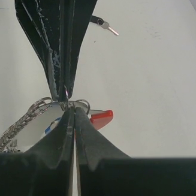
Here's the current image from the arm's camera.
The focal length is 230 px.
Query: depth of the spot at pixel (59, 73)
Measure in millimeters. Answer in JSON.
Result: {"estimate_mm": 155}
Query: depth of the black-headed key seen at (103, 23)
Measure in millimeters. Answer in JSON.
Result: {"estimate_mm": 566}
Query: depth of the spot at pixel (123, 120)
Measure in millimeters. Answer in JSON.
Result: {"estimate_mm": 476}
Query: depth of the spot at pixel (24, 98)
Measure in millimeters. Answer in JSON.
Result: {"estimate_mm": 400}
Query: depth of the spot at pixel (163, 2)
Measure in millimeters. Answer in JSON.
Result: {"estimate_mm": 725}
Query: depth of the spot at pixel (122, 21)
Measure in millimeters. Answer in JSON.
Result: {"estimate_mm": 604}
